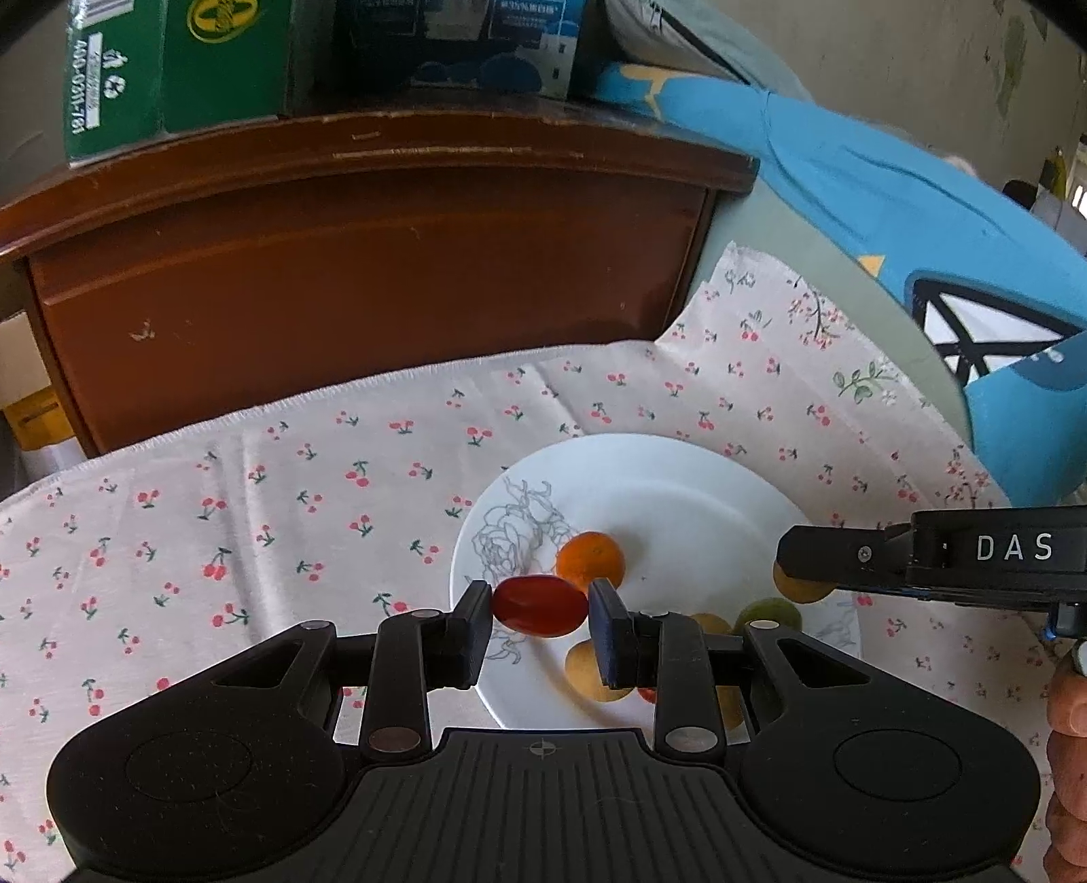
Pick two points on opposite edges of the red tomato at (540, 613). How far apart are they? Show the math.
Physical size ~ 1.9 cm
Opposite edges: (540, 574), (540, 636)
Size in the image = 636 - 574 = 62 px
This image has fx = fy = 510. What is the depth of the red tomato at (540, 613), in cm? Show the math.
Distance from the camera = focal length * physical size / size in the image = 510 * 1.9 / 62 = 15.6 cm
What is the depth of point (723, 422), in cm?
34.0
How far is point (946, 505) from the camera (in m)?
0.24
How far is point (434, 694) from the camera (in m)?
0.18
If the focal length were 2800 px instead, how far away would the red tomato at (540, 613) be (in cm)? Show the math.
Distance from the camera = focal length * physical size / size in the image = 2800 * 1.9 / 62 = 85.8 cm
